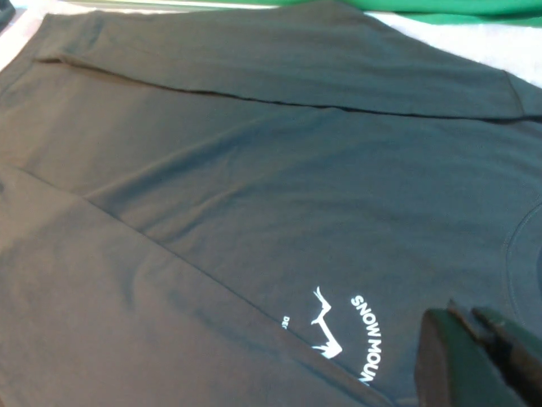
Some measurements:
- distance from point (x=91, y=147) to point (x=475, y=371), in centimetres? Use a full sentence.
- Taking depth into account, point (x=91, y=147) and point (x=475, y=371) are 51.7 cm apart.
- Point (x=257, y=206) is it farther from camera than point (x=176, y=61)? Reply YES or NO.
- NO
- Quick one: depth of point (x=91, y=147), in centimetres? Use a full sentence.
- Judging by eye, point (x=91, y=147) is 54.4 cm from the camera.
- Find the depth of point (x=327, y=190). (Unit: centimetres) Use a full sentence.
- Relative to the camera, point (x=327, y=190) sits at a depth of 46.0 cm.
